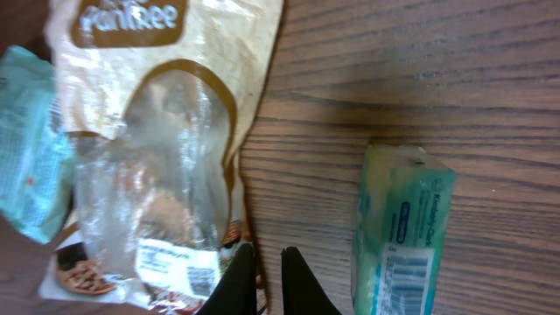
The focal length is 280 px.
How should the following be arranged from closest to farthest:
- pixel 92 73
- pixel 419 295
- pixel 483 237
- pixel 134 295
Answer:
pixel 419 295 → pixel 483 237 → pixel 92 73 → pixel 134 295

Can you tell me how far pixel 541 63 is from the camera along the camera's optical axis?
11.4cm

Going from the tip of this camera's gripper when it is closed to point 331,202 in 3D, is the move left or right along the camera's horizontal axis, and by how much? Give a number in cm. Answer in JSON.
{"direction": "right", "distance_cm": 2.9}

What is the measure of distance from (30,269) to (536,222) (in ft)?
1.27

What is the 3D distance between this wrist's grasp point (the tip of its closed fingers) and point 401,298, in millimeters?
45

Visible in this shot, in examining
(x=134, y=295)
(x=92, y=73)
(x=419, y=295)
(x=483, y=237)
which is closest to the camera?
(x=419, y=295)

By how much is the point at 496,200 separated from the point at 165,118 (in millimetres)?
164

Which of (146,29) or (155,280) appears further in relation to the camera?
(155,280)

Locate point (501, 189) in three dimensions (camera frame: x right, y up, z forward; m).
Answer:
(0.101, -0.015, 0.126)

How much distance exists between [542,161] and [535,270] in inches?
1.98

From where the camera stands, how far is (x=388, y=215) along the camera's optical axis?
93 millimetres

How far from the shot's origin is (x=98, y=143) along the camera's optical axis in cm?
16.1

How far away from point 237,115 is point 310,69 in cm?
4.5

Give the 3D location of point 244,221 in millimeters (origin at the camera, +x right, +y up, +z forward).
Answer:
(-19, -37, 162)

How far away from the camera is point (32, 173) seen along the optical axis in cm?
20.5

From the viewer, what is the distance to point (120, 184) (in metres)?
0.16

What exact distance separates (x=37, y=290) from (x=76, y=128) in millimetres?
219

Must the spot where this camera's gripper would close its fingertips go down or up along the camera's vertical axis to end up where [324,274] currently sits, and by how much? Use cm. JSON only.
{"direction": "down", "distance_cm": 3.3}

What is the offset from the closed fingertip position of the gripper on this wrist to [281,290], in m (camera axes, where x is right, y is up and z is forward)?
(0.003, -0.048, 0.080)

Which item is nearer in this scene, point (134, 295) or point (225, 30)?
point (225, 30)

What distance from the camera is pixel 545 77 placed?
0.12 m

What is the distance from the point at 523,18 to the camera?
0.374 ft

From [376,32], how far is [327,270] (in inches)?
5.06

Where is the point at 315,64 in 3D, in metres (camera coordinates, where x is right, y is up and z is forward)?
(0.020, 0.047, 0.145)

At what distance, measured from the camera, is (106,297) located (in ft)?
0.62

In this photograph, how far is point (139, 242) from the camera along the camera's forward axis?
159 millimetres

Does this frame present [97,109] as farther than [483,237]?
Yes
